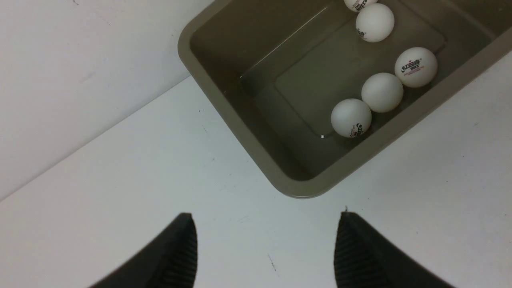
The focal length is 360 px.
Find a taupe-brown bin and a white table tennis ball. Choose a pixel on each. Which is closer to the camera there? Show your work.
Taupe-brown bin: at (278, 58), depth ≈ 43.0 cm
White table tennis ball: at (417, 62), depth ≈ 35.4 cm
Comparison: 35.4 < 43.0
Closer: white table tennis ball
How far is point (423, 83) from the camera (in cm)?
36.1
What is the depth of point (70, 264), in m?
0.42
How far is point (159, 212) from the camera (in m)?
0.41
